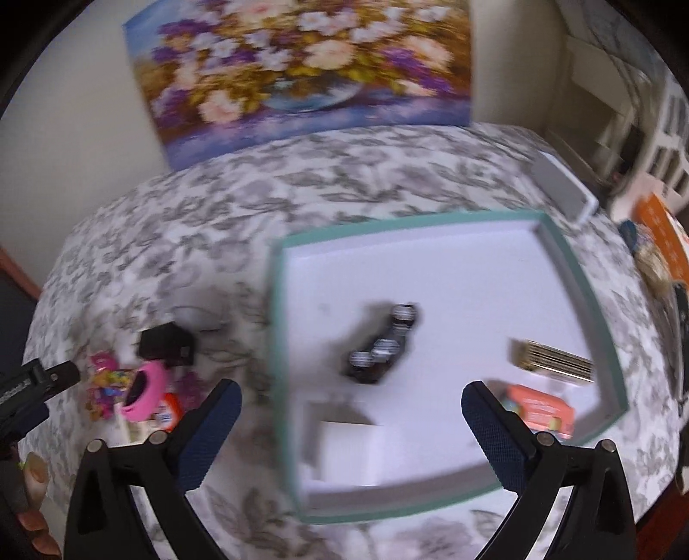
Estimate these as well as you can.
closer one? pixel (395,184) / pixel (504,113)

Pixel (395,184).

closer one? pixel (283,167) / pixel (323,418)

Pixel (323,418).

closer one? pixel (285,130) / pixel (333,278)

Pixel (333,278).

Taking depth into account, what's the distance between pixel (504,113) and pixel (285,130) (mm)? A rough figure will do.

Approximately 459 millimetres.

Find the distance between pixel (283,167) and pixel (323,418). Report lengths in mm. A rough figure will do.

Approximately 333 millimetres.

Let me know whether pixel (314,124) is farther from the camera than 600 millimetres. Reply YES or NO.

NO.

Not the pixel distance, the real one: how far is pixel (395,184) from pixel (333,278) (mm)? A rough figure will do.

Approximately 154 millimetres.

